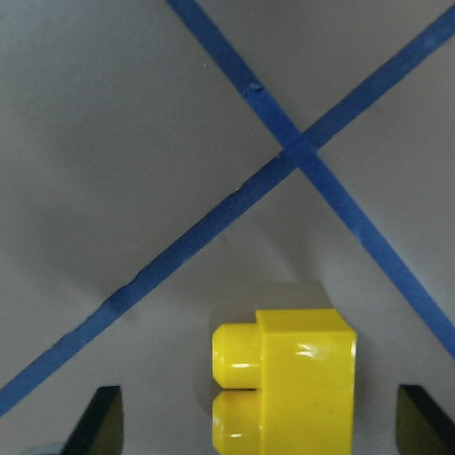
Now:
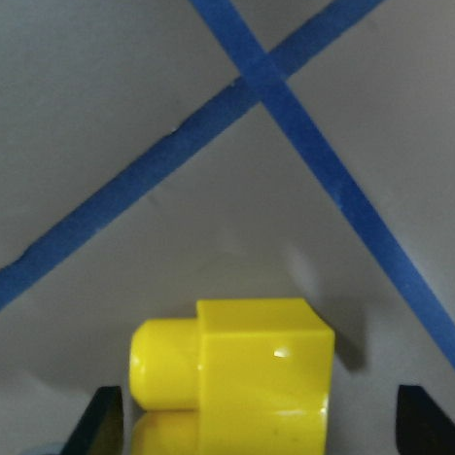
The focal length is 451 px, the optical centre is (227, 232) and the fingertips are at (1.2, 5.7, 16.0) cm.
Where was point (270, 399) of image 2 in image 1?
[311, 382]
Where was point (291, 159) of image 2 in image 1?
[322, 207]
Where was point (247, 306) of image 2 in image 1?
[293, 314]
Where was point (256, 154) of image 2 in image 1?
[296, 204]
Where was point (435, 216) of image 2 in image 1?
[435, 246]
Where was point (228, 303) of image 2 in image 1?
[279, 312]
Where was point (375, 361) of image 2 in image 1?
[392, 356]
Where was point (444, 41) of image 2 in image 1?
[436, 116]
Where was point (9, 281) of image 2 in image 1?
[125, 296]
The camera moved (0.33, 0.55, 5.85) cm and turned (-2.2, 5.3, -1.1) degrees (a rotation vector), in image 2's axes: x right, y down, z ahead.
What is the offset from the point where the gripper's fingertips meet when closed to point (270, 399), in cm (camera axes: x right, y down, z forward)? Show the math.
Same point in image 1: (311, 382)
Lens distortion: small
With the camera's turn undone = (311, 382) rotated by (2.2, -5.3, 1.1) degrees = (265, 362)
Disparity in y = 362 - 399 = -37 px
Pixels from centre = 362 - 232 = 130 px
Depth = (focal length × move down - pixels from centre × move ahead) / disparity = (451 × 0.55 - 130 × 5.85) / (-37) = (248.05 - 760.5) / (-37) = -512.45 / (-37) = 13.9 cm
Right of the camera = (x - centre x) × depth / focal length = (270 - 227) × 13.9 / 451 = 1.3 cm
Down from the camera = (y - centre y) × depth / focal length = (399 - 232) × 13.9 / 451 = 5.1 cm
From the fingertips = (right, down, depth) - fingertips = (1.3, 5.1, 13.9) - (1.2, 5.7, 16.0) = (0.1, -0.6, -2.1) cm
Between the fingers? yes
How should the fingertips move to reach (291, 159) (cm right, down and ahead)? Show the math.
Same point in image 1: (322, 207)
Lens distortion: small
With the camera's turn undone = (322, 207) rotated by (2.2, -5.3, 1.1) degrees = (280, 191)
Disparity in y = 191 - 159 = 32 px
Pixels from centre = 191 - 232 = -41 px
Depth = (focal length × move down - pixels from centre × move ahead) / disparity = (451 × 0.55 - (-41) × 5.85) / 32 = (248.05 - (-239.85)) / 32 = 487.9 / 32 = 15.2 cm
Right of the camera = (x - centre x) × depth / focal length = (291 - 227) × 15.2 / 451 = 2.2 cm
Down from the camera = (y - centre y) × depth / focal length = (159 - 232) × 15.2 / 451 = -2.5 cm
From the fingertips = (right, down, depth) - fingertips = (2.2, -2.5, 15.2) - (1.2, 5.7, 16.0) = (1.0, -8.2, -0.8) cm
Between the fingers? no
